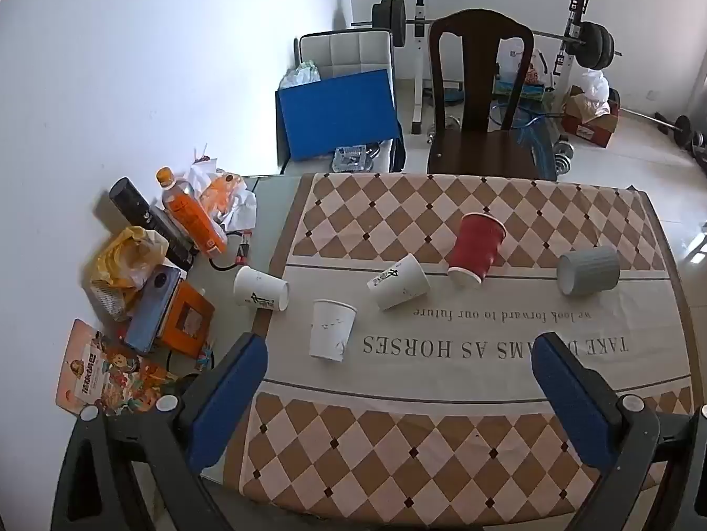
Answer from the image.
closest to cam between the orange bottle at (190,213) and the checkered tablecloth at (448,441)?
checkered tablecloth

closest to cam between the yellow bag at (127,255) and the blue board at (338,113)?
yellow bag

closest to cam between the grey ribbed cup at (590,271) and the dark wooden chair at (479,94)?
grey ribbed cup

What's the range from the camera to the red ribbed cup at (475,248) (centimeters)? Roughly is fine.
54

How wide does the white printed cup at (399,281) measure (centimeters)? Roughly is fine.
6

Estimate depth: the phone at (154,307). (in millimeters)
423

